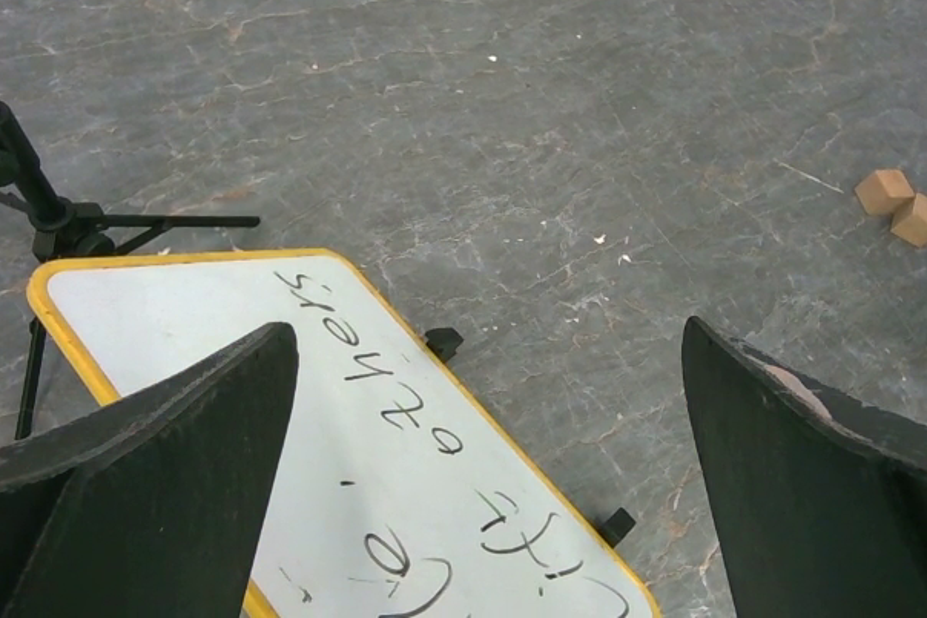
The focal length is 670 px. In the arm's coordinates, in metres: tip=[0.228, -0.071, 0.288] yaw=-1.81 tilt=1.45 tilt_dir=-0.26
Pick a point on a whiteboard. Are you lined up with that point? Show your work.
Whiteboard: pixel (419, 525)
Spot straight below the gripper: (418, 505)
Error right in the picture ~ 0.000 m
Error up in the picture ~ -0.009 m
Picture right, in the arm's axes = (cos(yaw), sin(yaw)) = (cos(-1.81), sin(-1.81)) = (-0.237, -0.972)
Picture up, in the arm's axes = (-sin(yaw), cos(yaw)) = (0.972, -0.237)
Move = error right * picture right + error up * picture up = 0.000 * (-0.237, -0.972) + (-0.009) * (0.972, -0.237) = (-0.009, 0.002) m
Target = tip + move = (0.228, -0.071) + (-0.009, 0.002) = (0.219, -0.069) m
Length of the move = sqrt((-0.009)**2 + 0.002**2) = 0.009 m
Lined up (within 0.02 m)? 0.009 < 0.02, so yes
